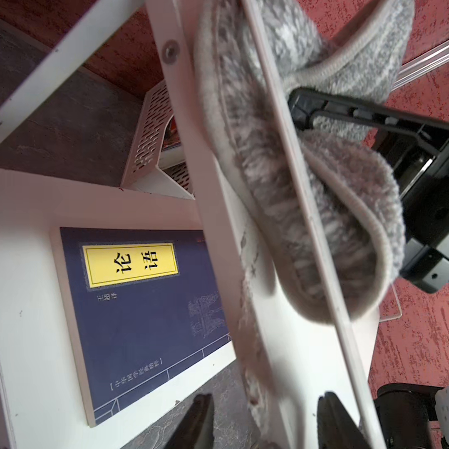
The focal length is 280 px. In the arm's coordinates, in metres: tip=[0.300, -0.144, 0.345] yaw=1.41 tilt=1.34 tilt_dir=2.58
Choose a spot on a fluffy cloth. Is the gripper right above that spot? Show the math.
Fluffy cloth: pixel (351, 65)
Spot straight below the gripper: (266, 406)
Gap right in the image ≈ -0.028 m (measured parallel to the ground, though from here the point appears right of the landing spot)
Gap up in the image ≈ 0.113 m
Image right, in the arm's axes = (cos(yaw), sin(yaw)) = (cos(1.41), sin(1.41)) = (0.160, 0.987)
Image up, in the arm's axes = (-sin(yaw), cos(yaw)) = (-0.987, 0.160)
Move = gap right · image right + gap up · image up = -0.028 · (0.160, 0.987) + 0.113 · (-0.987, 0.160) = (-0.116, -0.010) m
Target = tip + move = (0.300, -0.144) + (-0.116, -0.010) = (0.184, -0.154) m
Length of the move = √((-0.116)² + (-0.010)²) = 0.116 m
Lined up (within 0.02 m)? 0.116 ≥ 0.02, so no
